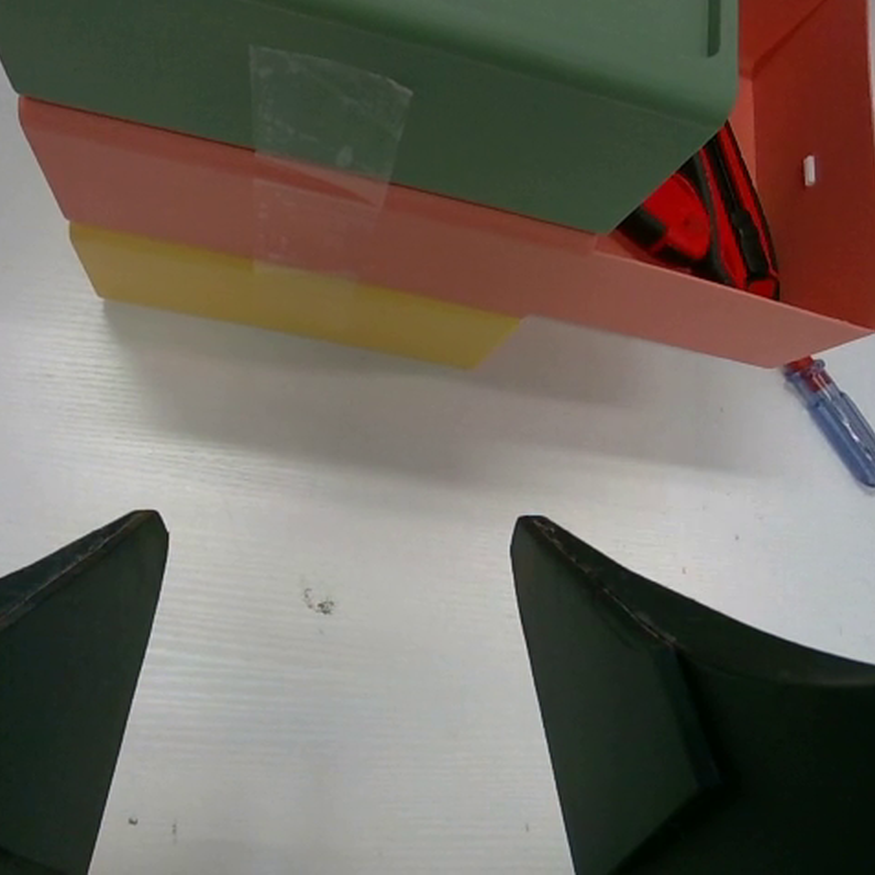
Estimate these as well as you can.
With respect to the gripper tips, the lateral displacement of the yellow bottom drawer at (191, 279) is 7.3 cm left.
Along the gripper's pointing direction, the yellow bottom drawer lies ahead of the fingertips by 18.0 cm.
